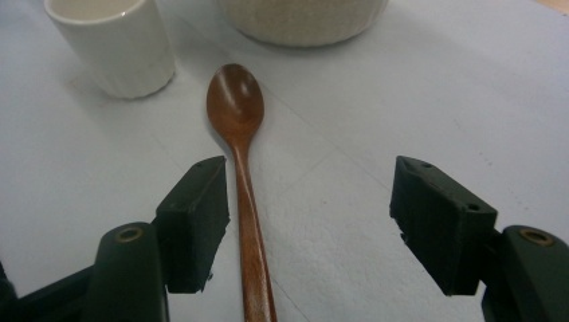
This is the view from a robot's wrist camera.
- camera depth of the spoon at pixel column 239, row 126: 201 millimeters
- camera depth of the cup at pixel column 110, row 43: 182 millimeters
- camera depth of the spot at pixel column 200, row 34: 273 millimeters
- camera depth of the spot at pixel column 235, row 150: 197 millimeters
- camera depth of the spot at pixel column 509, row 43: 274 millimeters
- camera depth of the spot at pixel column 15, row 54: 252 millimeters
